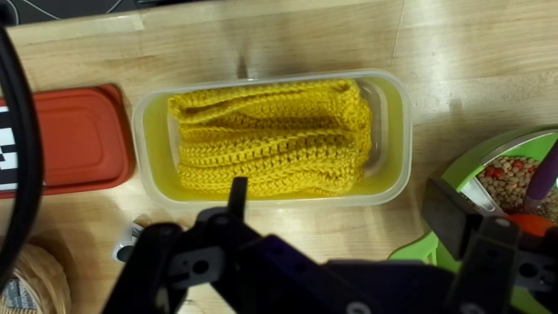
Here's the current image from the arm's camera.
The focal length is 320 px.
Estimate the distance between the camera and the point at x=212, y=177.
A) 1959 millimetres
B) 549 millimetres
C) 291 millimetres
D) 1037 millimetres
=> C)
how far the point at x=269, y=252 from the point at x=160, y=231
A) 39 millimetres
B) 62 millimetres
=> A)
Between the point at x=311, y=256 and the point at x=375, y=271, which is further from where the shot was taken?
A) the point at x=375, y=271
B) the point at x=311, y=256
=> B)
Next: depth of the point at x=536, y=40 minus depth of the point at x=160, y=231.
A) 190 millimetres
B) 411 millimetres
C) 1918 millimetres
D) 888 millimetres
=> A)
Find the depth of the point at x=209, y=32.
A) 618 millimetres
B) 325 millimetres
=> B)
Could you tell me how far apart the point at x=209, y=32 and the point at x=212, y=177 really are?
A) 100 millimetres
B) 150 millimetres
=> B)
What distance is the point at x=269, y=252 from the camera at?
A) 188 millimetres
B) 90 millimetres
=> B)
